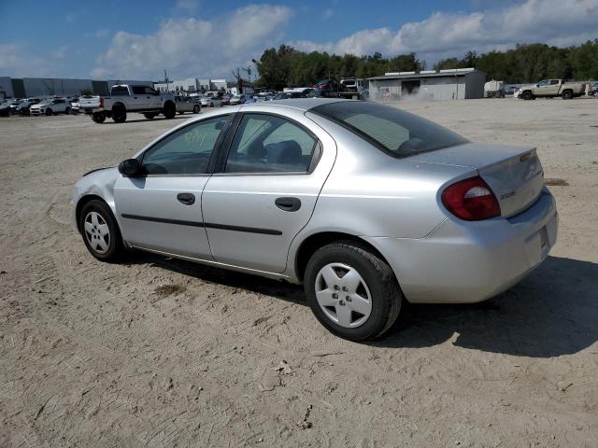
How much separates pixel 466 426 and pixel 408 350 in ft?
2.42

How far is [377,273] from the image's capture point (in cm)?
295

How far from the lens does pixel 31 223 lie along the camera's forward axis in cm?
668

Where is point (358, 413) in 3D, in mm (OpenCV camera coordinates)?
(310, 988, 2570)

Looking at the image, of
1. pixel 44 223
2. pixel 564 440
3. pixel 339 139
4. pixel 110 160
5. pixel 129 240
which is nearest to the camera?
pixel 564 440

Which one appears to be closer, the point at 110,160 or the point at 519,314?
the point at 519,314

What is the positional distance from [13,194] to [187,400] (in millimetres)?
7623

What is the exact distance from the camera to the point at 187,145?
412cm

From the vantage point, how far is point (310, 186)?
10.4 feet

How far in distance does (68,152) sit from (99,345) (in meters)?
12.8

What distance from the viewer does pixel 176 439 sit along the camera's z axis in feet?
8.05

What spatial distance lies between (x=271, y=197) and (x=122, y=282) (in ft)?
6.45

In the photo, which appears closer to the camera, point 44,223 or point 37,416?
point 37,416

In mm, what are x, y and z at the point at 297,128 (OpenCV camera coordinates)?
(-10, -670, 3441)

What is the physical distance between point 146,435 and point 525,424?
6.17ft

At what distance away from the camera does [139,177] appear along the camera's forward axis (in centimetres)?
432

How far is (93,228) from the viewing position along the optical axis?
16.1 ft

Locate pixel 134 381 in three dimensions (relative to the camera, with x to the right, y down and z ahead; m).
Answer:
(-0.99, 0.94, 2.94)

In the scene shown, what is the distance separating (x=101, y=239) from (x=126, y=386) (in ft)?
7.68

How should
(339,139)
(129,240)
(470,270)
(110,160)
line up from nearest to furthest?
(470,270)
(339,139)
(129,240)
(110,160)

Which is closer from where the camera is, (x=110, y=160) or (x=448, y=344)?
(x=448, y=344)

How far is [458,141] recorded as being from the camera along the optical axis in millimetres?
3688

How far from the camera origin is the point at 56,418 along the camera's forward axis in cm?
264
